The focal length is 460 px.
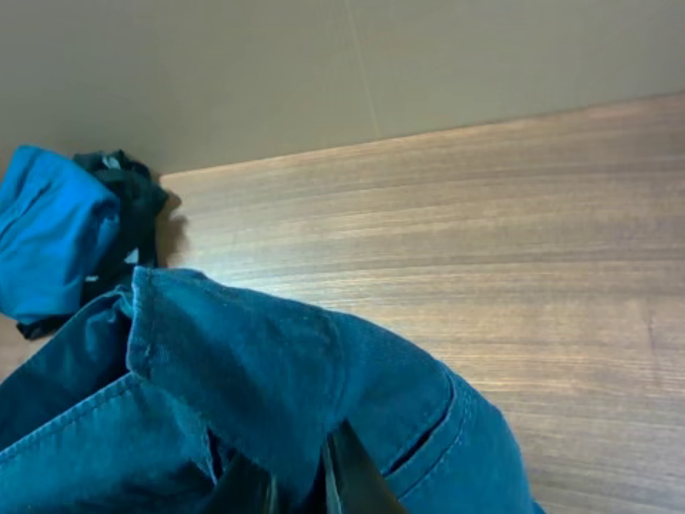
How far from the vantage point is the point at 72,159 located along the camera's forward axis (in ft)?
2.443

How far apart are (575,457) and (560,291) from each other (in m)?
0.171

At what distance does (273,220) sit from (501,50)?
379 millimetres

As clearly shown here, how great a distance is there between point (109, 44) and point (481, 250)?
0.557m

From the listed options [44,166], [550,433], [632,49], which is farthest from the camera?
[44,166]

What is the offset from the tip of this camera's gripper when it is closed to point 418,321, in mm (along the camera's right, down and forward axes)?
(96, 42, 458)

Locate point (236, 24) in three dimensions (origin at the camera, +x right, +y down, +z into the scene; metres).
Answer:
(-0.132, -0.288, 0.563)

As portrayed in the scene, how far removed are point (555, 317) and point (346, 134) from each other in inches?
15.54

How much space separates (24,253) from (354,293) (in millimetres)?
483

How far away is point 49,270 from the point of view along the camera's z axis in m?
0.635

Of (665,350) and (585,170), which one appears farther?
(585,170)

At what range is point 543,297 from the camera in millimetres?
528

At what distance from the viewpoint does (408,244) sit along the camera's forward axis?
0.610 metres

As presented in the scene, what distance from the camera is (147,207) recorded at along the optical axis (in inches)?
28.21

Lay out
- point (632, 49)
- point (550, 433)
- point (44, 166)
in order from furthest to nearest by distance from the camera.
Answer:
point (44, 166)
point (632, 49)
point (550, 433)

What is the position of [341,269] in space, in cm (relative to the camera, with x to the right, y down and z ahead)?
(-0.2, 1.6, 62.0)

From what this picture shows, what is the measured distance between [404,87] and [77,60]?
459mm

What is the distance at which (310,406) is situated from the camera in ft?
0.274

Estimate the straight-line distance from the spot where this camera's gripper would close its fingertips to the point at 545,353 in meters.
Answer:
0.462

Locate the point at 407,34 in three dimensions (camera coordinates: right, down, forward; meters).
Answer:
(0.078, -0.269, 0.565)

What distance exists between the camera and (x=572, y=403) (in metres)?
0.466

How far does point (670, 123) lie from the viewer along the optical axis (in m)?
0.597

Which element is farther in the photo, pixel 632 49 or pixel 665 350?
pixel 632 49

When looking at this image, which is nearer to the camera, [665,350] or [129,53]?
[665,350]

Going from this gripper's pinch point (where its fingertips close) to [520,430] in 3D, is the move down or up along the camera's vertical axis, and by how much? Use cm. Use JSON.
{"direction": "down", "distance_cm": 13.5}

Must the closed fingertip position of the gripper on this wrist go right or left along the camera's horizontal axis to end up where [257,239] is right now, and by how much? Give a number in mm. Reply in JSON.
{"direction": "left", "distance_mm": 121}

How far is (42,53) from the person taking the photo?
613 millimetres
